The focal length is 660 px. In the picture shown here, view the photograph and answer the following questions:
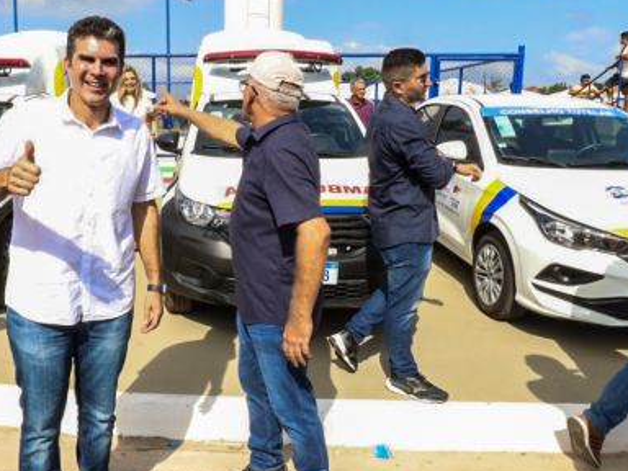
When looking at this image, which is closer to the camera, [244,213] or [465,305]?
[244,213]

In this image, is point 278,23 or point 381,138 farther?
point 278,23

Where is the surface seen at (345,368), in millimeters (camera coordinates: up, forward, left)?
(-764, 3911, -161)

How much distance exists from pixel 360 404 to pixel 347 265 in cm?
107

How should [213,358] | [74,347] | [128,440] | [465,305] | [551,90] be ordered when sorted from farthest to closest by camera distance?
1. [551,90]
2. [465,305]
3. [213,358]
4. [128,440]
5. [74,347]

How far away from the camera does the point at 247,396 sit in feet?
9.14

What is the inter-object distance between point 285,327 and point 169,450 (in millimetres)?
1220

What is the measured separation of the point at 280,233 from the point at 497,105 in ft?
13.4

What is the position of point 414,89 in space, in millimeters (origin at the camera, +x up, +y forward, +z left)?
(778, 3589, -511)

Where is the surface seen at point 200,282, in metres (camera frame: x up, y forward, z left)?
(-0.30, 4.23, 0.75)

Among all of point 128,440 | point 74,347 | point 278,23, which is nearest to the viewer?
point 74,347

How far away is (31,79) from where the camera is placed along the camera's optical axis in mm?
6878

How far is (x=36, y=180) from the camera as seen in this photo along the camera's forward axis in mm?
1877

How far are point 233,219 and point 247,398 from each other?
2.59 feet

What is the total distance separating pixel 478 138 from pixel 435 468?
312cm

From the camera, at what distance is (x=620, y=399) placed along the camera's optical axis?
318 centimetres

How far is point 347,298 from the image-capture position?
14.1 feet

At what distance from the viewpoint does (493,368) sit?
4287 millimetres

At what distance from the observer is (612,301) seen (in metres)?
4.36

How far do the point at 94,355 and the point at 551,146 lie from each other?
4280 millimetres

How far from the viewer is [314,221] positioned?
2.28 meters

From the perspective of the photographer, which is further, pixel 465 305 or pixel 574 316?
pixel 465 305

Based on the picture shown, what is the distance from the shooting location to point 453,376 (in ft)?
13.6
